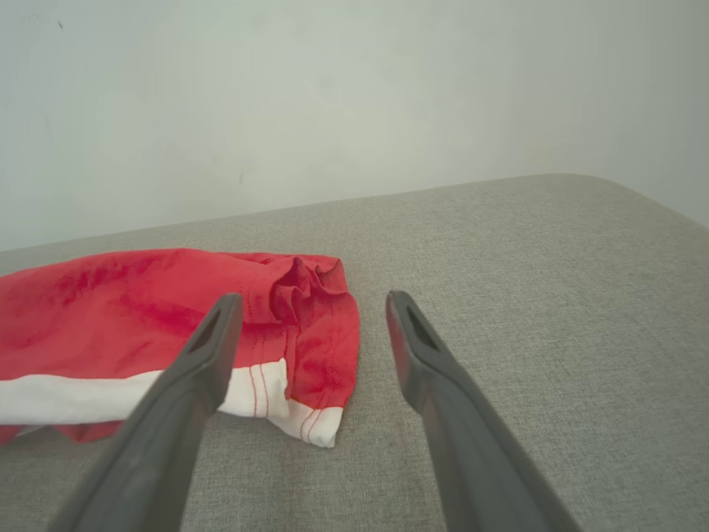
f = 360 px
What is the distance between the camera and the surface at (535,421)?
7.1 inches
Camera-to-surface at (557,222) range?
13.7 inches
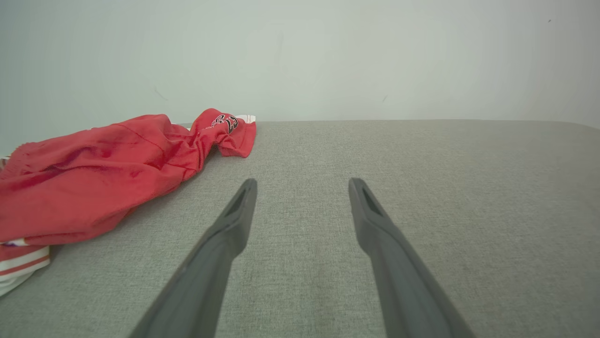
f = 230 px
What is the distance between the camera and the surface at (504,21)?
20.3 inches
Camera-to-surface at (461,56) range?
22.0 inches
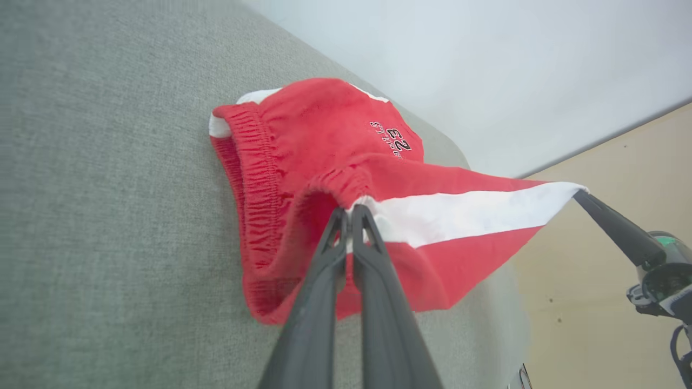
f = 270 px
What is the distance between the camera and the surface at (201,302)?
5.5 inches
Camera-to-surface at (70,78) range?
5.2 inches
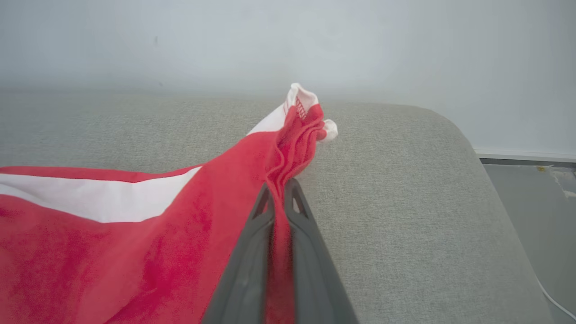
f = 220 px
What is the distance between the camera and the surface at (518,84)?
16.6 inches
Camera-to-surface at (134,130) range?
10.4 inches
